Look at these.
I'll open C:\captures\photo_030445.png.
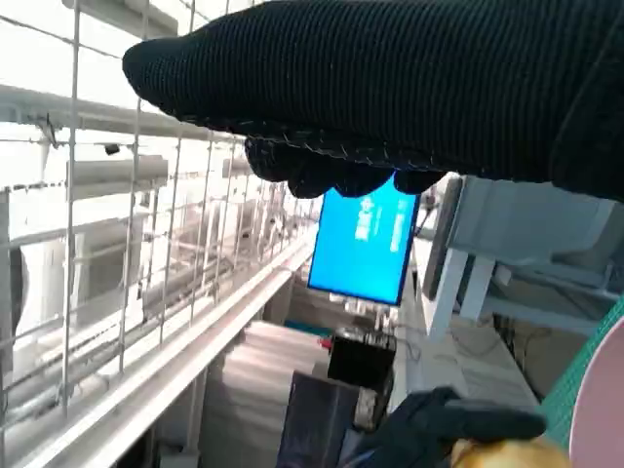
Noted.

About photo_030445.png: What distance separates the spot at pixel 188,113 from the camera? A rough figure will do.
3 in
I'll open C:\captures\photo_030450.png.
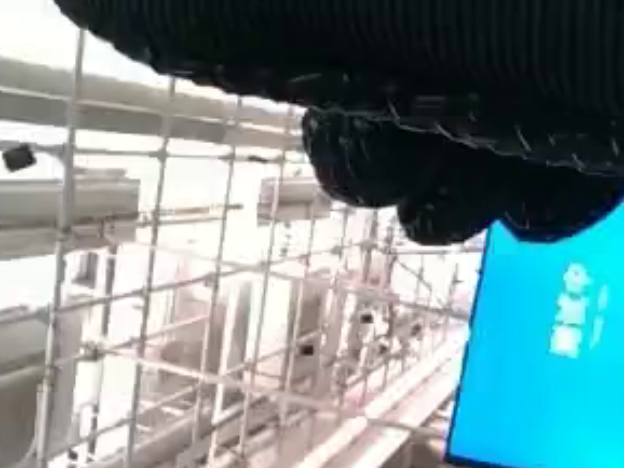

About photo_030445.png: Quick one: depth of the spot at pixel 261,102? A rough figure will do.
3 in
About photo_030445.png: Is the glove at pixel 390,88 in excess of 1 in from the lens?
yes
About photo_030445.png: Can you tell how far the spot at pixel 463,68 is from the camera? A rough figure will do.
2 in
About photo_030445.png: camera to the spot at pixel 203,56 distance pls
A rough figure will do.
3 in
